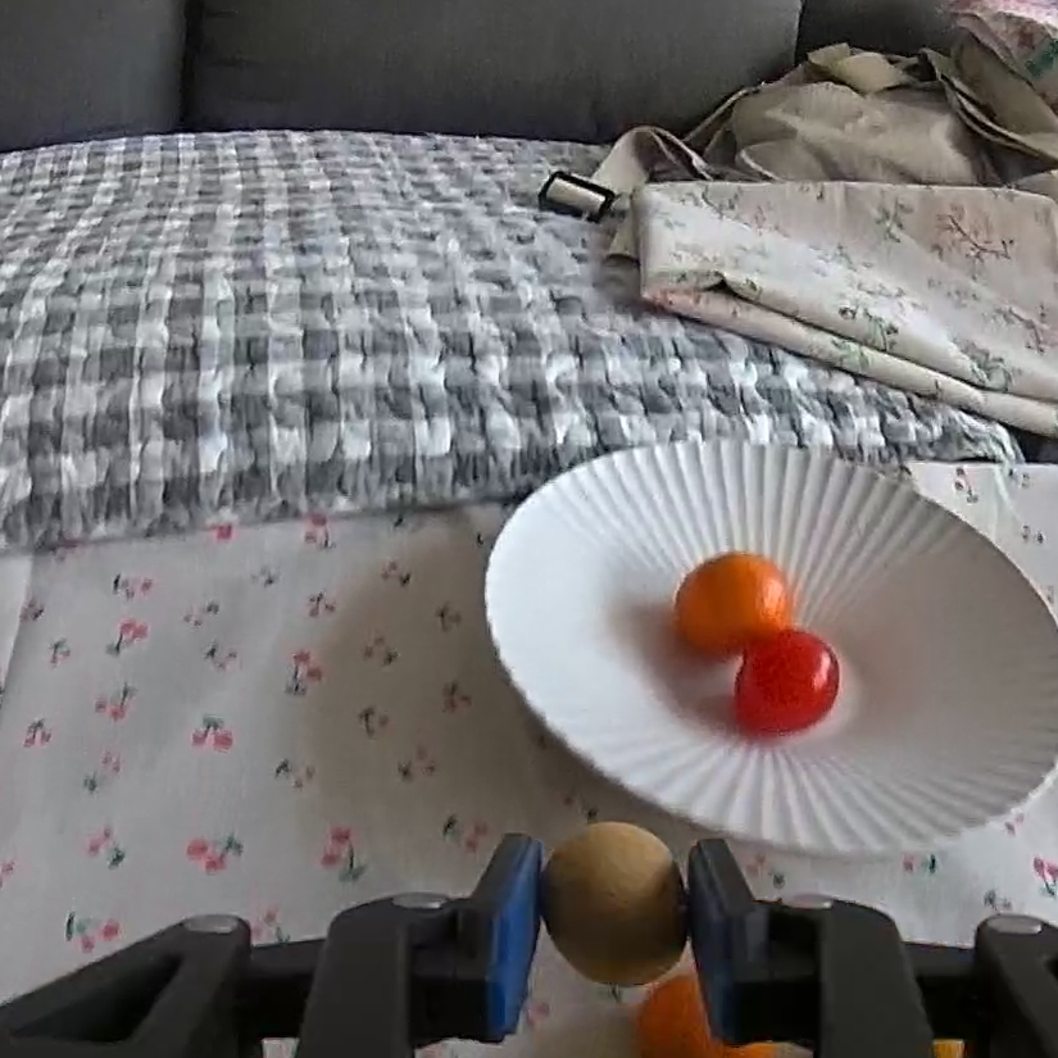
required jaw opening for the red tomato = 0.037 metres.
camera-nearest of the grey checked blanket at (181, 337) and the cherry-print cloth = The cherry-print cloth.
closer: the white ribbed plate or the round tan fruit = The round tan fruit.
the red tomato distance to camera = 0.316 metres.
